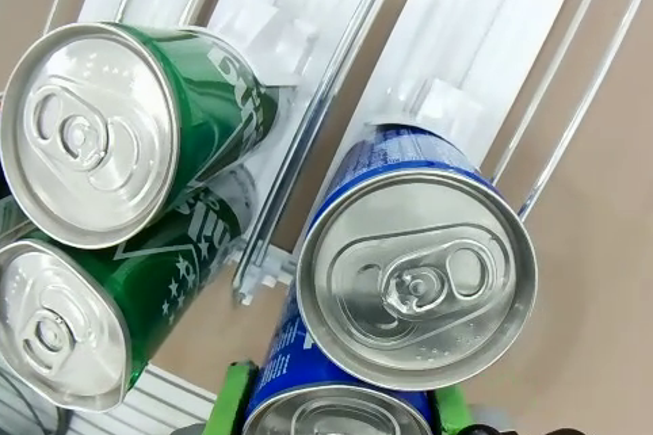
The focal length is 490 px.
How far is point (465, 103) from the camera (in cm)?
21.4
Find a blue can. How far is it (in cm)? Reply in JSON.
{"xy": [416, 279], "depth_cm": 10.3}
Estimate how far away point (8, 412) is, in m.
0.480
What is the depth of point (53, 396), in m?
0.115
